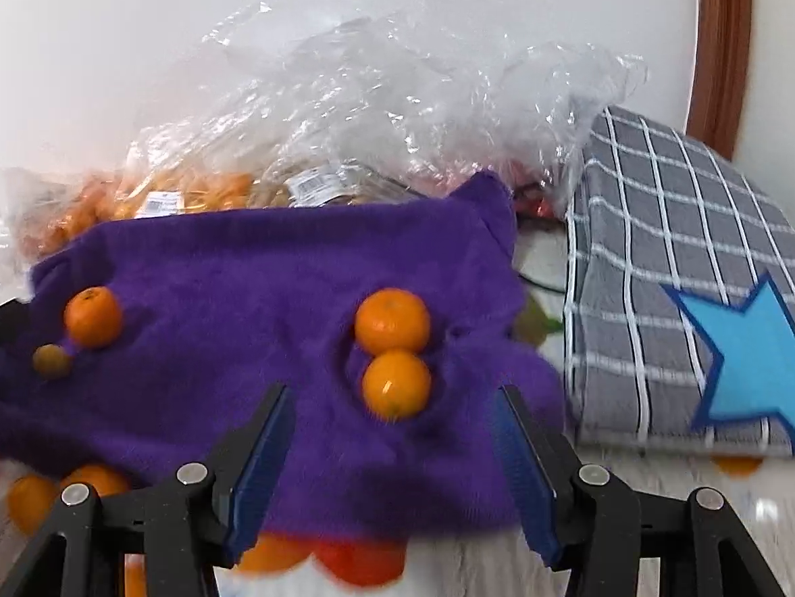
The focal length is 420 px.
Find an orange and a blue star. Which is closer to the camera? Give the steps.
Orange: at (390, 319), depth ≈ 21.4 cm
Blue star: at (742, 371), depth ≈ 17.2 cm
Compare the depths: 17.2 < 21.4
Closer: blue star
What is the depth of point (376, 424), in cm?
18.8
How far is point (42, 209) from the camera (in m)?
0.317
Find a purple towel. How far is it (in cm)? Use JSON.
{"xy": [236, 304], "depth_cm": 26.6}
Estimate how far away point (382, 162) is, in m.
0.337
